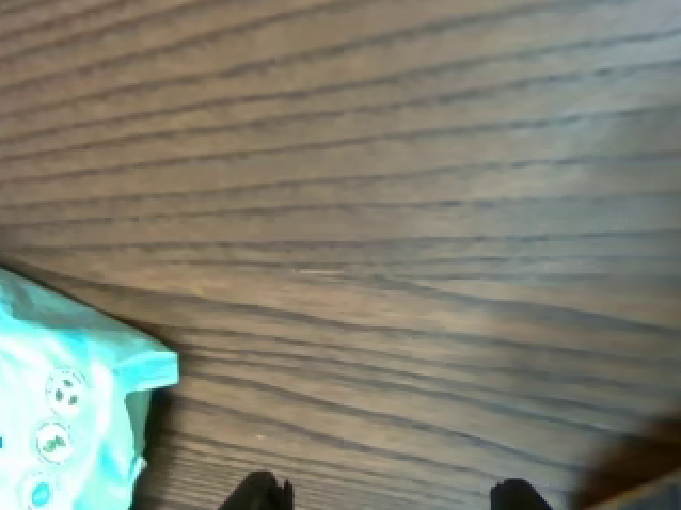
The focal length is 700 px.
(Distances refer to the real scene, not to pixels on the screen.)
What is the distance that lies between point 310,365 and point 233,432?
0.03 m

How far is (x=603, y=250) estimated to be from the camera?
14.8cm

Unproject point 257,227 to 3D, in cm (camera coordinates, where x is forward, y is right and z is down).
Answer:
(18.8, -2.2, -0.7)

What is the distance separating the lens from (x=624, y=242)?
0.15 meters

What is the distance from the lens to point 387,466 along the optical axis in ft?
0.59

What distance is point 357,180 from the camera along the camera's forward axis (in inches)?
6.81

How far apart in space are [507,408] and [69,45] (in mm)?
160

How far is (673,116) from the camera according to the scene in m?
0.14

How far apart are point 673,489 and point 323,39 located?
130 millimetres

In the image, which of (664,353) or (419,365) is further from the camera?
(419,365)

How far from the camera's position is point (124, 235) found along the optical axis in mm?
209

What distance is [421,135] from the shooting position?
164mm

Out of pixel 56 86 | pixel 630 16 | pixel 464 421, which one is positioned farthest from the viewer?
pixel 56 86

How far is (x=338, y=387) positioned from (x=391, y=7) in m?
0.10

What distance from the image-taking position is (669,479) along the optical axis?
14.4 centimetres

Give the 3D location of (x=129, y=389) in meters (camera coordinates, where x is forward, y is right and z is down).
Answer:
(0.190, -0.056, 0.036)

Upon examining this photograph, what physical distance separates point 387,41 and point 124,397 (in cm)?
11.5

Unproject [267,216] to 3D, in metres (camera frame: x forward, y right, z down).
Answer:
(0.186, -0.019, -0.010)

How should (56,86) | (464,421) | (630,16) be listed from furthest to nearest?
(56,86)
(464,421)
(630,16)

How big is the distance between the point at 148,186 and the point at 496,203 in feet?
0.33

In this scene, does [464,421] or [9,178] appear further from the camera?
[9,178]

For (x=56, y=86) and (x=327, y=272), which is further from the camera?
(x=56, y=86)

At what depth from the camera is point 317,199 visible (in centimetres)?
17.9
